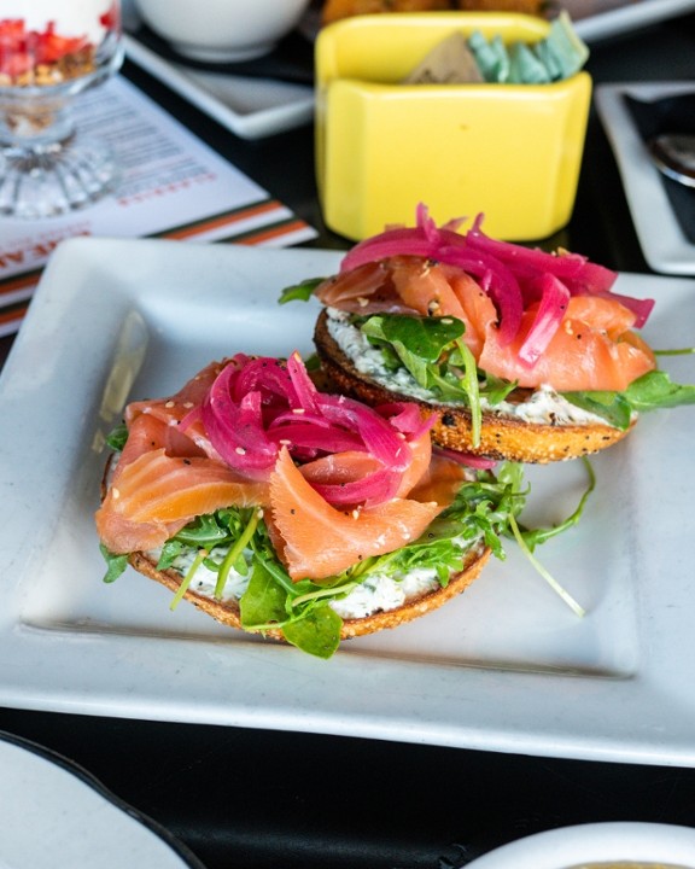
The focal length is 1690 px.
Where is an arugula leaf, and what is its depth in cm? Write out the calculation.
Pixel: (414, 336)
Endpoints: (362, 331), (460, 337)
Apparent span = √((460 − 362)² + (337 − 331)²) = 98 px
Real span ≈ 3.0 cm
Depth = focal length × real span ÷ apparent span = 1690 × 3.0 ÷ 98 = 51.7 cm
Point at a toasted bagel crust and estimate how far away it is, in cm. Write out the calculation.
Pixel: (349, 624)
Endpoints: (128, 559), (461, 592)
Apparent span = √((461 − 128)² + (592 − 559)²) = 335 px
Real span ≈ 9.6 cm
Depth = focal length × real span ÷ apparent span = 1690 × 9.6 ÷ 335 = 48.4 cm
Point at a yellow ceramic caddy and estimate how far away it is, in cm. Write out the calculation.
Pixel: (442, 130)
Endpoints: (316, 99), (579, 164)
Apparent span = √((579 − 316)² + (164 − 99)²) = 271 px
Real span ≈ 10.9 cm
Depth = focal length × real span ÷ apparent span = 1690 × 10.9 ÷ 271 = 68.0 cm
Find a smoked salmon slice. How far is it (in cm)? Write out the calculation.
Pixel: (576, 350)
Endpoints: (478, 361), (646, 344)
Apparent span = √((646 − 478)² + (361 − 344)²) = 169 px
Real span ≈ 5.4 cm
Depth = focal length × real span ÷ apparent span = 1690 × 5.4 ÷ 169 = 54.0 cm
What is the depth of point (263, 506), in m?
0.482
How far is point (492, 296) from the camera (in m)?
0.541
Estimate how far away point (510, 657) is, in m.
0.493
